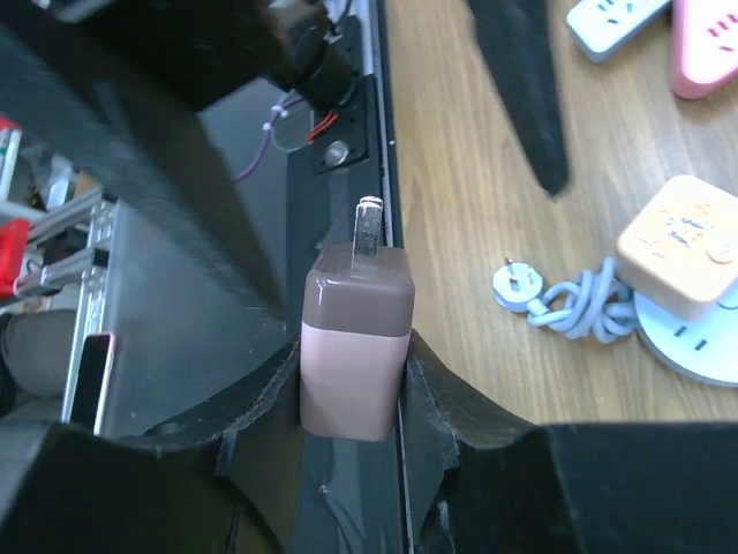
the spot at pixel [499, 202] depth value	39.4 cm
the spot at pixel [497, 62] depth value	10.5 cm
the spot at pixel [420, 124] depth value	46.1 cm
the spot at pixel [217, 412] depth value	8.4 cm
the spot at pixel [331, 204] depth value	49.6 cm
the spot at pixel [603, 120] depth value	36.1 cm
